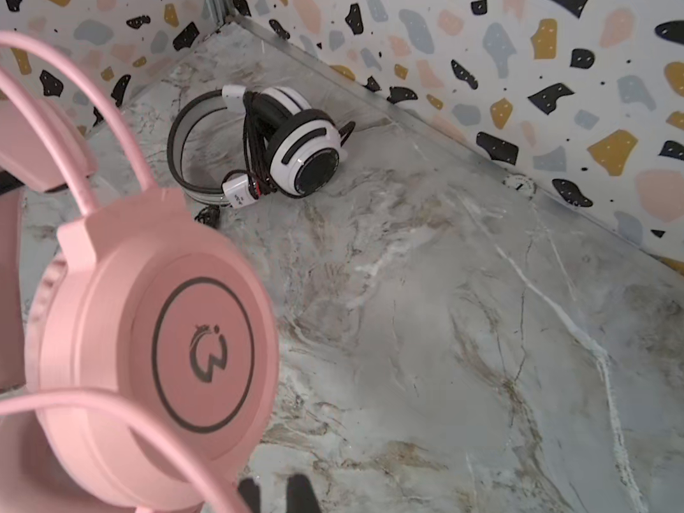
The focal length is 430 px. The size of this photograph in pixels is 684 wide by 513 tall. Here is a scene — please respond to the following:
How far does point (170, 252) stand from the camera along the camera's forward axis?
139 mm

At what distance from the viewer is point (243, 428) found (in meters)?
0.161

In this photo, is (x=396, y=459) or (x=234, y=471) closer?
(x=234, y=471)

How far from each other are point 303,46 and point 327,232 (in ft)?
1.122

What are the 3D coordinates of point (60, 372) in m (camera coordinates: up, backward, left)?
(-0.034, -0.121, 0.088)

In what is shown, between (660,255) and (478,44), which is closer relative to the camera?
(478,44)

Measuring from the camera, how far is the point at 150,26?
0.676 meters

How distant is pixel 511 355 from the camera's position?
48.3 cm

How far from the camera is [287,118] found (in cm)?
50.3

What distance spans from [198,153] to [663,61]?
51.6 centimetres

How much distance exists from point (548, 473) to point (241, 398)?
380mm

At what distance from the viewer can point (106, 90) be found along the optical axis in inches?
26.45

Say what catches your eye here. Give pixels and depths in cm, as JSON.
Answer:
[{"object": "white-and-black headphones", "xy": [287, 146], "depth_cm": 48.7}]

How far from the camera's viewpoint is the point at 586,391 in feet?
1.539

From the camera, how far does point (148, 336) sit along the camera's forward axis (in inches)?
5.17

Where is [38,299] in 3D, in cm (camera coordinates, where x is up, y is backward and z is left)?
(-1.4, -13.2, 10.4)

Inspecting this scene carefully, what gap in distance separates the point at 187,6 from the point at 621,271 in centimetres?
73.4

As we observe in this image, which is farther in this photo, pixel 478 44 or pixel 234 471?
pixel 478 44
